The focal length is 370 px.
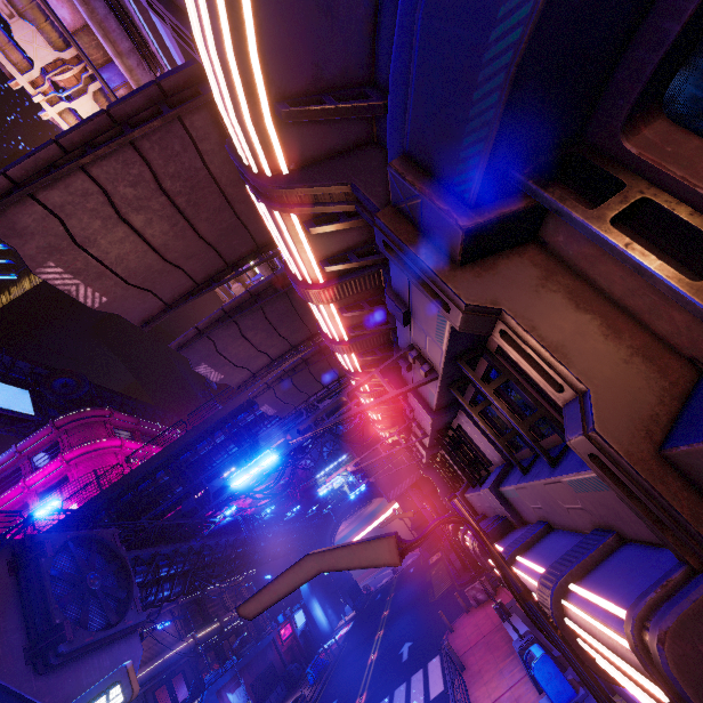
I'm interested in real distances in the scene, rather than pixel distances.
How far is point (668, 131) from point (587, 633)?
10.7ft

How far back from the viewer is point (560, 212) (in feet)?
6.12

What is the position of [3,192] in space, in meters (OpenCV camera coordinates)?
(-5.11, -2.34, 5.32)

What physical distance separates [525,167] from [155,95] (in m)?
5.97

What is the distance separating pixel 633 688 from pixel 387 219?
3.37m

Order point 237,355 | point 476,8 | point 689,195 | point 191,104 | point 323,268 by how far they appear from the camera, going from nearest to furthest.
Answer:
point 476,8 < point 689,195 < point 323,268 < point 191,104 < point 237,355

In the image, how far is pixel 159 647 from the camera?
111ft

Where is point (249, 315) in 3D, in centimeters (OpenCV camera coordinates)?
(-300, -105, 1064)

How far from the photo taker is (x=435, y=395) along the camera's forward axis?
6.10 metres

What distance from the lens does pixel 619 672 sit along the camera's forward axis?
7.82 ft

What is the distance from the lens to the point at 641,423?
6.38 feet

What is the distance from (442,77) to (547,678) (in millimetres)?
13409

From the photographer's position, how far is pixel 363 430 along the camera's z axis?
2738 cm

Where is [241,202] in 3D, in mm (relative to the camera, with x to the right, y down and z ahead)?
(-2313, -3119, 7622)

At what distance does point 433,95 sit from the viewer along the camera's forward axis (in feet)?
6.51

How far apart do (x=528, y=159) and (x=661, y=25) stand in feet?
2.11

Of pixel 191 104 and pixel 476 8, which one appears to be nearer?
pixel 476 8

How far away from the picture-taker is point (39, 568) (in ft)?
41.4

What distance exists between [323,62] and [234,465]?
2861 centimetres

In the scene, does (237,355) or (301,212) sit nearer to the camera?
(301,212)

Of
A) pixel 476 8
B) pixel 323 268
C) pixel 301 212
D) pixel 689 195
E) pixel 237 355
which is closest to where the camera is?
pixel 476 8

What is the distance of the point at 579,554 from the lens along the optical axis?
3.32 metres

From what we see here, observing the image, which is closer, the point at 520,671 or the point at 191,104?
the point at 191,104
